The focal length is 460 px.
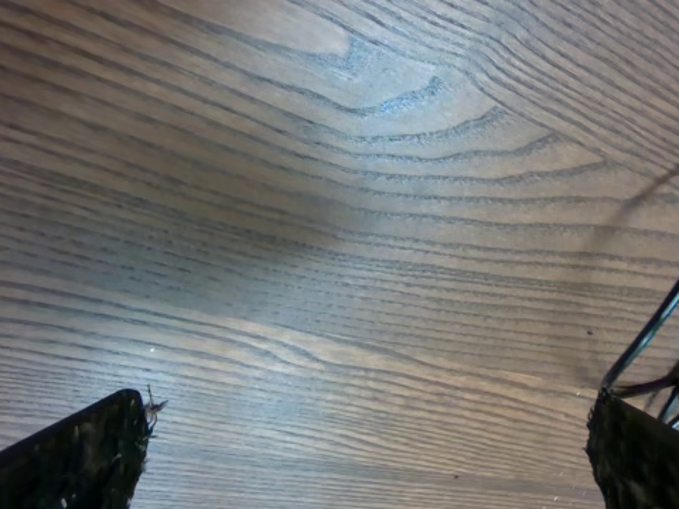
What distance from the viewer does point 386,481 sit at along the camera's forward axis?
257 millimetres

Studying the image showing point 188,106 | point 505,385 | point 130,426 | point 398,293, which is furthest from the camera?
point 505,385

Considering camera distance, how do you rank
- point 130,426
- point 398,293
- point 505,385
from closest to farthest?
point 130,426, point 398,293, point 505,385

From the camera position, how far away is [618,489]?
0.081 m

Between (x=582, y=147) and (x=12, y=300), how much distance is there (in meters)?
0.244

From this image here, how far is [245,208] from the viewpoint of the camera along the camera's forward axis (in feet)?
0.603

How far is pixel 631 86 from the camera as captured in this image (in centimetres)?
19.5

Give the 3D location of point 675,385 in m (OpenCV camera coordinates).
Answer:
(0.216, 0.084, 0.277)

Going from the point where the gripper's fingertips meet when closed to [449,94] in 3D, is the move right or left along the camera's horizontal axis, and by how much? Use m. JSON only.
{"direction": "right", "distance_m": 0.038}

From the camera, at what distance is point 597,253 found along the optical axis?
22.6 cm

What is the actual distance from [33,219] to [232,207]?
69mm

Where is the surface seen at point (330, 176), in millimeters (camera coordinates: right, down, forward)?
(-3, -31, 185)

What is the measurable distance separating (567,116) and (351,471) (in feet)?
0.685

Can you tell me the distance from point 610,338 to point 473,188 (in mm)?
133

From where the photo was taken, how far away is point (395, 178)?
19.1 centimetres

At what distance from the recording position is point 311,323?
0.685 ft

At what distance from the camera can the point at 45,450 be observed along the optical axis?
0.232ft

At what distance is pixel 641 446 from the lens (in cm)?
7.4

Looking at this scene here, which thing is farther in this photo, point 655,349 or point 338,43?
point 655,349

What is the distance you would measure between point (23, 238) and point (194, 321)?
0.068 metres

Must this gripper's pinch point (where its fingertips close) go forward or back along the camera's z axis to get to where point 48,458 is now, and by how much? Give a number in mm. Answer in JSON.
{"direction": "back", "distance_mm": 25}

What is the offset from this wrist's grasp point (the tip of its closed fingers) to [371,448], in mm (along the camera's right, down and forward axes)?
(11, 70, 150)

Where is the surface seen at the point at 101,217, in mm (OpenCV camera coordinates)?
(-87, -14, 175)

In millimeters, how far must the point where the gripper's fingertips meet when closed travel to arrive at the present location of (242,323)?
117

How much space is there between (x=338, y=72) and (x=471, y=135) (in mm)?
61

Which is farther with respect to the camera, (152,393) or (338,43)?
(152,393)

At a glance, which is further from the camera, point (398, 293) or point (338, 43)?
point (398, 293)
